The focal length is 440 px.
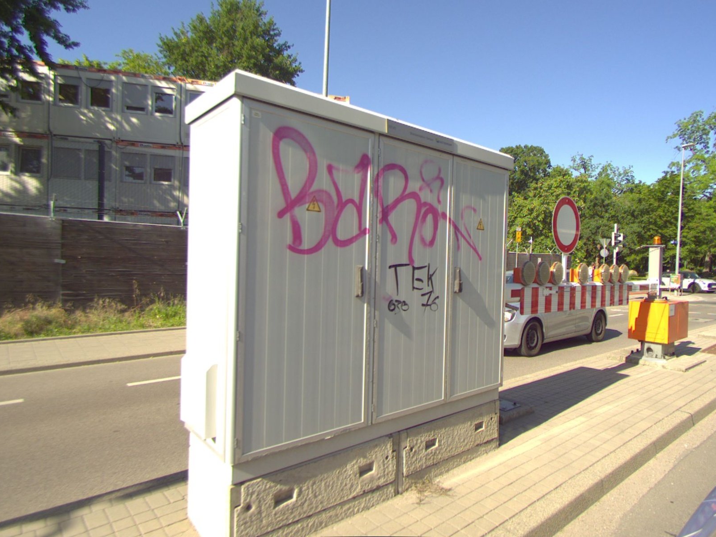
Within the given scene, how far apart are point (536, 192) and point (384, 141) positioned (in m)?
34.3

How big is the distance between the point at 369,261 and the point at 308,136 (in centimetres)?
72

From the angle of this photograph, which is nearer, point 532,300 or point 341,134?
point 341,134

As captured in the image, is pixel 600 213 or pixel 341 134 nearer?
pixel 341 134

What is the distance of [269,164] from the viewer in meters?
2.08

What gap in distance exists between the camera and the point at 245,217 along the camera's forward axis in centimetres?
201

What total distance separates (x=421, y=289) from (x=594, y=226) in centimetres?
4959

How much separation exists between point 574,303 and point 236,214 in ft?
12.8

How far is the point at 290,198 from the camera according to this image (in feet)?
7.18

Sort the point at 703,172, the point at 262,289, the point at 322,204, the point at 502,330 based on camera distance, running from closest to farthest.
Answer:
1. the point at 262,289
2. the point at 322,204
3. the point at 502,330
4. the point at 703,172

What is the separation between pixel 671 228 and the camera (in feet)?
147

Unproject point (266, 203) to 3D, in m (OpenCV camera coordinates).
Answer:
(-0.43, -0.29, 2.08)

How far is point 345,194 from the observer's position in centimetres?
236

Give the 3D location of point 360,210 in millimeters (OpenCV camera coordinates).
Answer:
(16, -308, 2430)

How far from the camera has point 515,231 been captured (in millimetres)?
3235

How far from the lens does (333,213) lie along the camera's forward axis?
2317 millimetres

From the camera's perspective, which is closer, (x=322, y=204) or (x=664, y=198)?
(x=322, y=204)

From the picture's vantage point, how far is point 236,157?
1991 millimetres

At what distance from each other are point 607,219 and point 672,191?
843 cm

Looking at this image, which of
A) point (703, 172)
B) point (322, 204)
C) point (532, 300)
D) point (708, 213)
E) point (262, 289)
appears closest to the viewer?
point (262, 289)

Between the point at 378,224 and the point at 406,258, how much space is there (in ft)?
0.92

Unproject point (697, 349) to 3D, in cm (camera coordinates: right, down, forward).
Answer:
(550, 126, 700)

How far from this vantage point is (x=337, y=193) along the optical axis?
2327 millimetres
